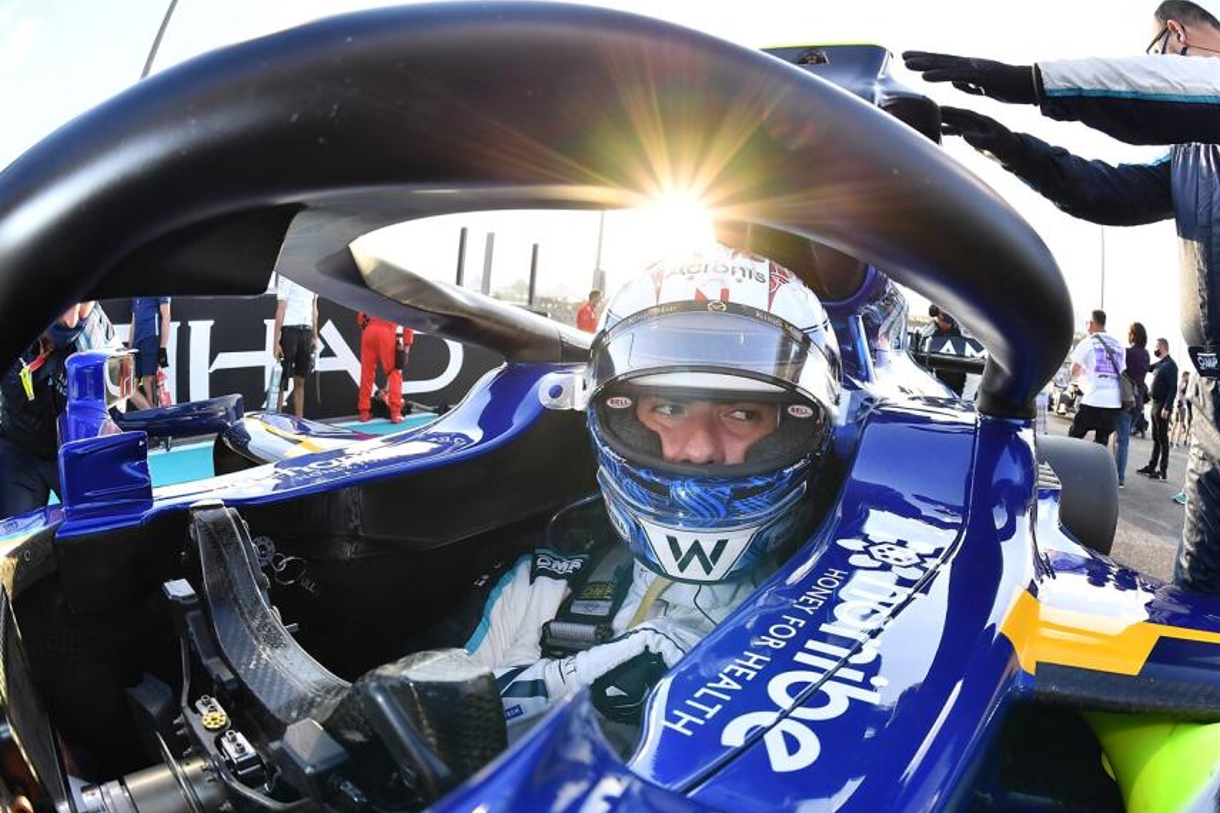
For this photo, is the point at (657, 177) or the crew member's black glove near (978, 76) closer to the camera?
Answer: The point at (657, 177).
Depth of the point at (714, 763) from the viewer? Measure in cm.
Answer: Around 107.3 cm.
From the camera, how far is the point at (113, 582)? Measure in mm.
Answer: Around 1469 mm.
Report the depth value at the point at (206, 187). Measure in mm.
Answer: Around 736 mm.
